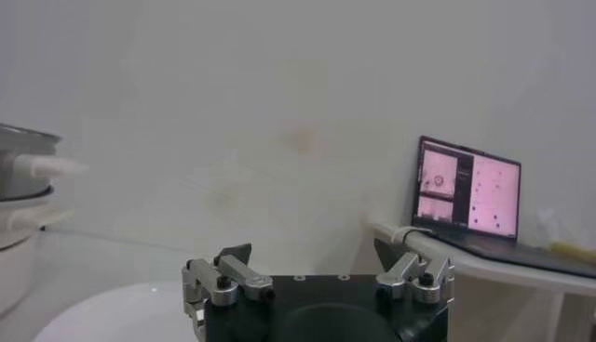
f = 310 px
Q: is the plate near x=121, y=311 closer than 98 centimetres to the camera
Return a boolean.
A: true
Q: is the spot at x=427, y=85 closer than 140 centimetres to the camera
Return a boolean.
A: true
Q: is the spot at x=169, y=112 closer than 57 centimetres to the camera
Return a boolean.
A: false
Q: is the spot at x=75, y=91 closer than 100 centimetres to the camera
Return a boolean.
A: true
Q: is the spot at x=242, y=87 closer than 36 centimetres to the camera
Return a boolean.
A: false
